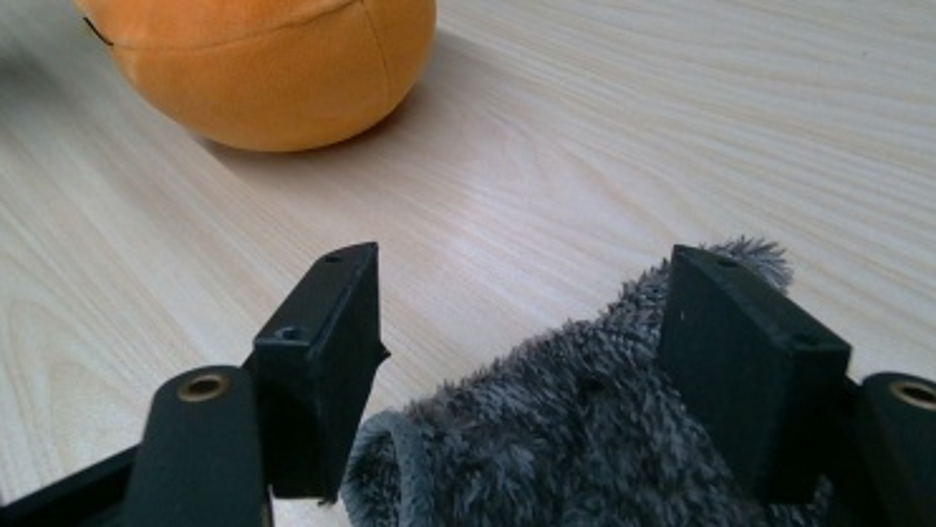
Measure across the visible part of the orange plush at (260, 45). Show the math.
Physical span ~ 11.6 cm
Edges: (109, 45), (427, 45)
Apparent span = 427 - 109 = 318 px
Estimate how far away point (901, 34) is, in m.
0.252
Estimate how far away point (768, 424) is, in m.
0.070
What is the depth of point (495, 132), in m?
0.239
